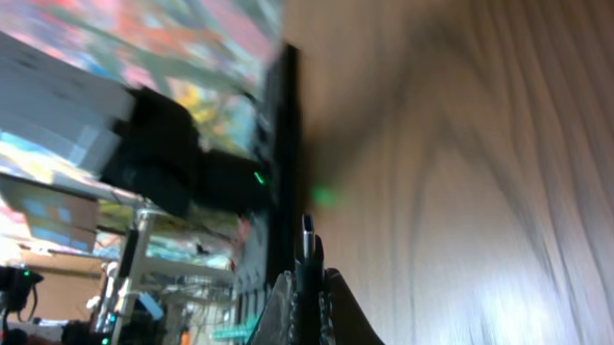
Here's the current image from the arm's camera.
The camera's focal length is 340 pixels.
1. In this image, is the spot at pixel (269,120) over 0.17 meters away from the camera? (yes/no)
Yes.
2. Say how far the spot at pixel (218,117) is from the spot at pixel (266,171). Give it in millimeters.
Straight line: 927 millimeters.
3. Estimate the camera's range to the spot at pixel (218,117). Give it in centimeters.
Looks like 120.8 centimeters.
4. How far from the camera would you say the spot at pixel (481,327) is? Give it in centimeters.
The spot at pixel (481,327) sits about 14.8 centimeters away.
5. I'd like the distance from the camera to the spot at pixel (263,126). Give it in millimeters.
That's 389 millimeters.
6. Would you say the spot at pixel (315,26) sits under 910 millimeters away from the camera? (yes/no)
Yes.
